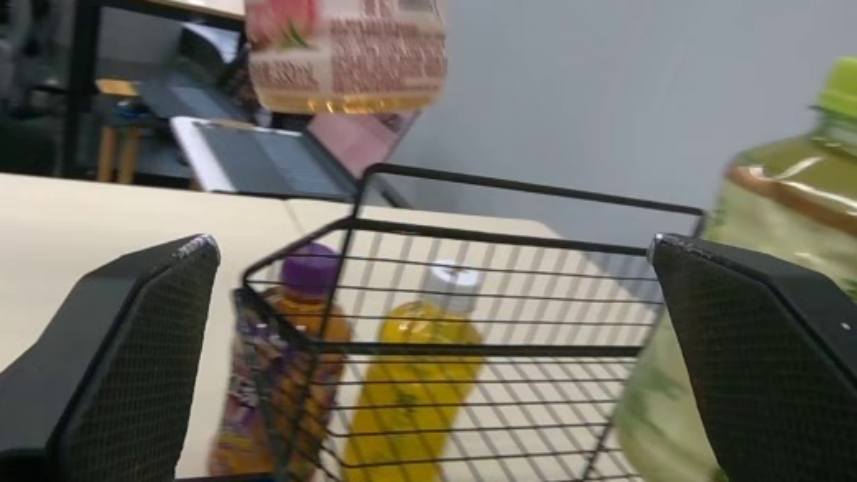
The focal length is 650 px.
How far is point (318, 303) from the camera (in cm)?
31.8
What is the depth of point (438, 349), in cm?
27.9
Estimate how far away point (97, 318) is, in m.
0.07
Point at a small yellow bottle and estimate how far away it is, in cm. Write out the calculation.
Location: (413, 393)
Edges: (369, 368), (464, 398)
Size in the image = √((464 - 369)² + (398 - 368)²) = 100 px
Actual size ≈ 5.2 cm
Distance = focal length · actual size / size in the image = 650 · 5.2 / 100 = 33.8 cm
